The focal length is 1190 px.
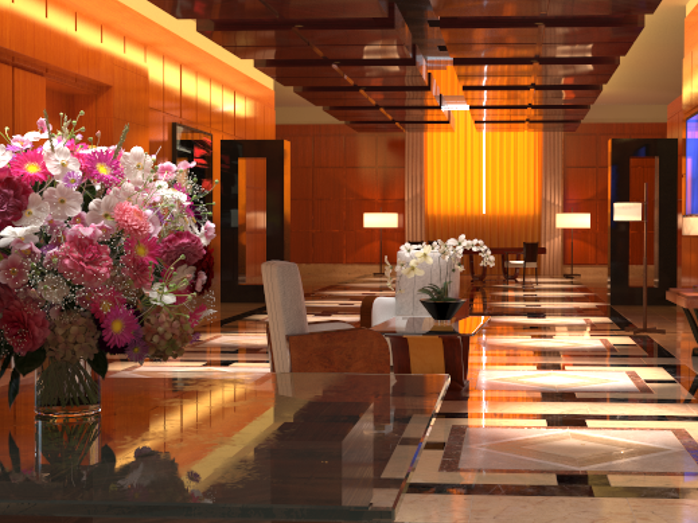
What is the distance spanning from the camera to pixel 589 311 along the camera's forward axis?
16.4 meters

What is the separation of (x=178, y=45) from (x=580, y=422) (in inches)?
439

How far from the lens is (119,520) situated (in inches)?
84.0

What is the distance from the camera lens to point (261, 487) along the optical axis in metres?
1.89

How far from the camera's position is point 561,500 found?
5008 millimetres

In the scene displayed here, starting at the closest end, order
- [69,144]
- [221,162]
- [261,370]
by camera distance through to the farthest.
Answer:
[69,144], [261,370], [221,162]

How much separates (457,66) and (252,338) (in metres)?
5.17

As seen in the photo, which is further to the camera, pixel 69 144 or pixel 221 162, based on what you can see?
pixel 221 162

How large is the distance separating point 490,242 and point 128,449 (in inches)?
1077

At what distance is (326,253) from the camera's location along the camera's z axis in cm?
2990

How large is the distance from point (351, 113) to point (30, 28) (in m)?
11.4

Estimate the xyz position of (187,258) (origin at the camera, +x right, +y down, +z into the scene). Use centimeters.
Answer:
(-34, -1, 257)

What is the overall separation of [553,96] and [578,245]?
10563 millimetres

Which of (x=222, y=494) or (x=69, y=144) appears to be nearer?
(x=222, y=494)

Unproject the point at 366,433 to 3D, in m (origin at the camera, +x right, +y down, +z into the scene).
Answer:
(0.04, 0.34, 2.37)

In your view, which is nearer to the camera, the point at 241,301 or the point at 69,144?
the point at 69,144

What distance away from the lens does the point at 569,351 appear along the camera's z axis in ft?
36.3

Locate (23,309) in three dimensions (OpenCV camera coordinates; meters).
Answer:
(-0.65, 0.10, 2.43)

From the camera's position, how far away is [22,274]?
7.84 feet

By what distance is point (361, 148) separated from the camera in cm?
2969

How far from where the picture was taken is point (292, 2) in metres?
11.3

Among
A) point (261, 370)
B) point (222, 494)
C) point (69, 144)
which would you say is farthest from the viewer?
point (261, 370)

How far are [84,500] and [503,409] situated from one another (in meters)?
5.93
